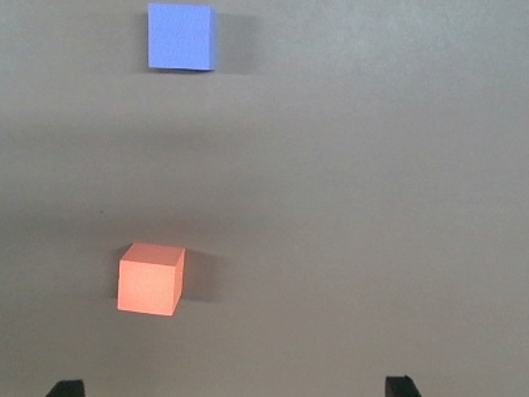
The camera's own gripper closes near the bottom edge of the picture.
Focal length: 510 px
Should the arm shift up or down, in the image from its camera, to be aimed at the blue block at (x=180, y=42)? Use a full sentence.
To point right at the blue block at (x=180, y=42), the image-frame shift for the gripper is up.
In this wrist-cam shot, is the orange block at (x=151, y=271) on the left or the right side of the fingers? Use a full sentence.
The orange block at (x=151, y=271) is positioned to the gripper's left.
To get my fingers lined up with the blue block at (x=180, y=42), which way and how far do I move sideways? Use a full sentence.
The lateral shift required before the jaws line up with the blue block at (x=180, y=42) is 7.2 cm to the left.
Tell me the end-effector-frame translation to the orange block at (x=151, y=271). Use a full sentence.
In the tool frame, the offset from the fingertips to the orange block at (x=151, y=271) is 11.4 cm to the left, 6.0 cm down and 38.4 cm forward.
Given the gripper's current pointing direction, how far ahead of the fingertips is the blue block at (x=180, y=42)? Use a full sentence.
The approach-axis offset between the TCP and the blue block at (x=180, y=42) is 34.8 cm.
